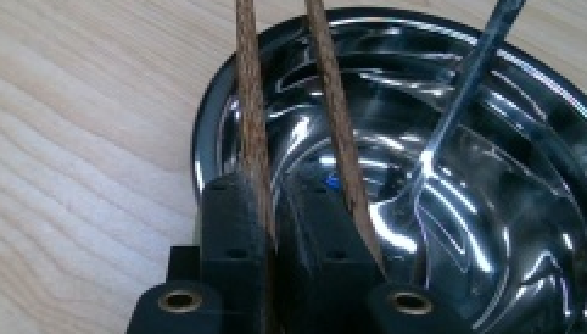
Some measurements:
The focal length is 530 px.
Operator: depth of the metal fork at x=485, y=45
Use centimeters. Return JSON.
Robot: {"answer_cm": 19.3}
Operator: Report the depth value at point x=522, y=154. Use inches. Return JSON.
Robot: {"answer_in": 7.6}
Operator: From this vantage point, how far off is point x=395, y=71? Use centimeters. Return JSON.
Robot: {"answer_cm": 20.1}
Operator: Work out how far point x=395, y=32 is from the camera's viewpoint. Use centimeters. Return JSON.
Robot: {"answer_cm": 19.5}
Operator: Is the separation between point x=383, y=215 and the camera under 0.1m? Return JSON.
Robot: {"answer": false}
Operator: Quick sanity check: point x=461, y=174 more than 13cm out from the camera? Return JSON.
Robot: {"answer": true}
